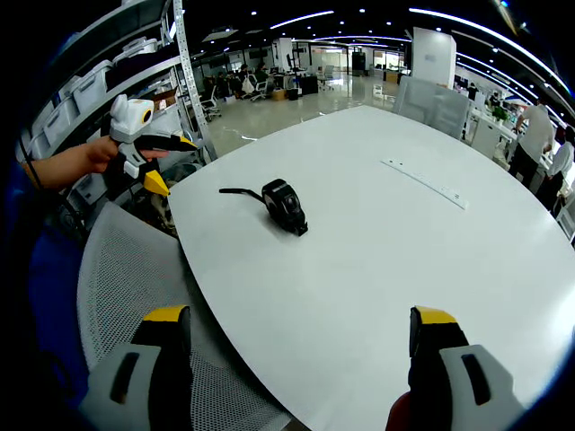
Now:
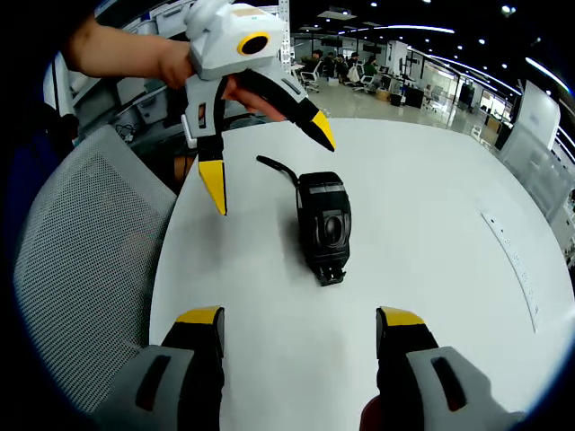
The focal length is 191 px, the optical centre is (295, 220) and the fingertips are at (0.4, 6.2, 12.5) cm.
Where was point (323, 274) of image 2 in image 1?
[297, 230]
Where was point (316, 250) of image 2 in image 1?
[288, 218]
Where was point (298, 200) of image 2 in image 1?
[267, 200]
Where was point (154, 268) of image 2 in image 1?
[193, 279]
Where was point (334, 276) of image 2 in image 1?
[302, 227]
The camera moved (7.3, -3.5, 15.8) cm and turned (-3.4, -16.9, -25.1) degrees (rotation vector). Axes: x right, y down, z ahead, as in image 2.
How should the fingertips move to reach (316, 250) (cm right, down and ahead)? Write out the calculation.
In image 1: (288, 218)
Lens distortion: small
Corrected for the turn = (288, 218) rotated by (3.4, 16.9, 25.1) degrees = (348, 216)
Shift in y = 216 - 250 = -34 px
Pixels from centre = 216 - 220 = -4 px
Depth = (focal length * move down - pixels from centre * move ahead) / shift = (191 * (-3.5) - (-4) * 15.8) / (-34) = (-668.5 - (-63.2)) / (-34) = -605.3 / (-34) = 17.8 cm
Right of the camera = (x - centre x) * depth / focal length = (316 - 295) * 17.8 / 191 = 2.0 cm
Down from the camera = (y - centre y) * depth / focal length = (250 - 220) * 17.8 / 191 = 2.8 cm
Offset = (right, down, depth) - fingertips = (2.0, 2.8, 17.8) - (0.4, 6.2, 12.5) = (1.6, -3.4, 5.3) cm
If I closed now, would that point be between the fingertips? no
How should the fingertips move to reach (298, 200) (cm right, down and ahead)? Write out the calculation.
In image 1: (267, 200)
Lens distortion: small
Corrected for the turn = (267, 200) rotated by (3.4, 16.9, 25.1) degrees = (336, 191)
Shift in x = 336 - 298 = 38 px
Pixels from centre = 336 - 295 = 41 px
Depth = (focal length * move right - pixels from centre * move ahead) / shift = (191 * 7.3 - 41 * 15.8) / 38 = (1394.3 - 647.8) / 38 = 746.5 / 38 = 19.6 cm
Right of the camera = (x - centre x) * depth / focal length = (298 - 295) * 19.6 / 191 = 0.3 cm
Down from the camera = (y - centre y) * depth / focal length = (200 - 220) * 19.6 / 191 = -2.1 cm
Offset = (right, down, depth) - fingertips = (0.3, -2.1, 19.6) - (0.4, 6.2, 12.5) = (-0.1, -8.3, 7.1) cm
If I closed now, would that point be between the fingertips? no
